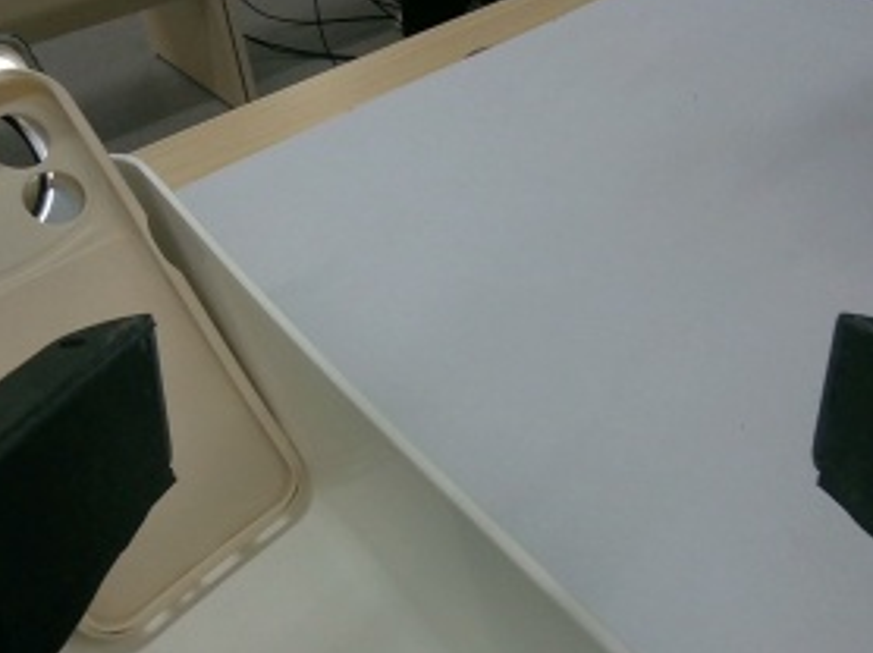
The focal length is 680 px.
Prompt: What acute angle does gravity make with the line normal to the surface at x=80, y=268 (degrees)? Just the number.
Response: 44

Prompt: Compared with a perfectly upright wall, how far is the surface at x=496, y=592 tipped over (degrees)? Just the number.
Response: 1

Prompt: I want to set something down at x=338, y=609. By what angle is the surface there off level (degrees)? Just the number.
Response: 3

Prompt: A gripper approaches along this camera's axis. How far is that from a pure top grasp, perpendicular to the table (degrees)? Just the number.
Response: 44

